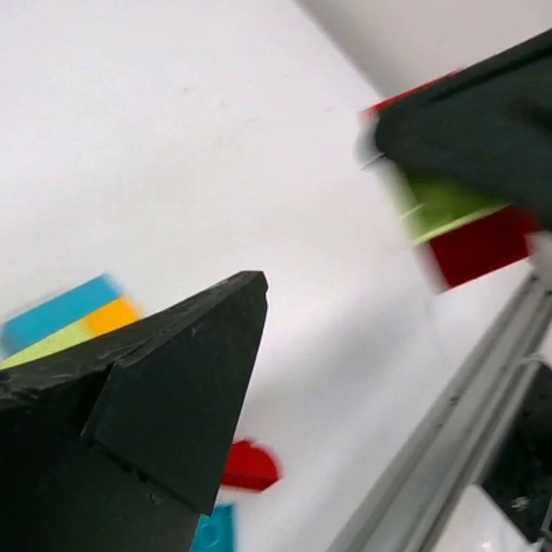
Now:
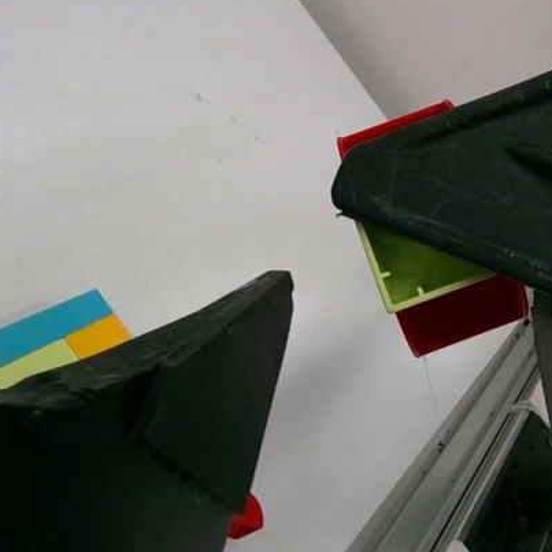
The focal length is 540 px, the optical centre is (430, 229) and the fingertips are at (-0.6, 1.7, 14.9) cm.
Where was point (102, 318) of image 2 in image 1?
[110, 301]
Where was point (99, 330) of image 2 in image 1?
[108, 313]
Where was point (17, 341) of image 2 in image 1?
[34, 326]
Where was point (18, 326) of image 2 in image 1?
[33, 313]
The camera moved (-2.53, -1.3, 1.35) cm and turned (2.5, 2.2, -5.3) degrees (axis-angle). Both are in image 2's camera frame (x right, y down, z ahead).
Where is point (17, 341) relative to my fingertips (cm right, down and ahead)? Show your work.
Same point in image 1: (34, 326)
Lens distortion: small
Without the rotation = (34, 326) rotated by (-2.5, -2.2, 5.3) degrees = (-11, 314)
Shift in x = -11 - 17 = -28 px
Pixels from centre = -11 - 430 = -441 px
Depth = (focal length · move right - pixels from centre · move ahead) / shift = (540 · (-2.53) - (-441) · 1.35) / (-28) = (-1366.2 - (-595.35)) / (-28) = -770.85 / (-28) = 27.5 cm
Right of the camera ≈ -21.3 cm
Down from the camera ≈ 5.8 cm
Offset = (right, down, depth) - fingertips = (-21.3, 5.8, 27.5) - (-0.6, 1.7, 14.9) = (-20.7, 4.1, 12.6) cm
Between the fingers? no
